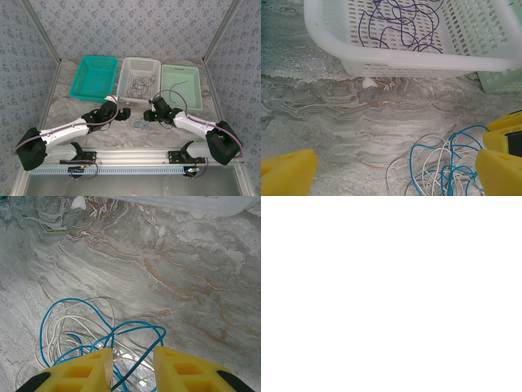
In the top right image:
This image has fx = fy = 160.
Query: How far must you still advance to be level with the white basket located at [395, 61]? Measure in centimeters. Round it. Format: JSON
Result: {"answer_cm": 6}
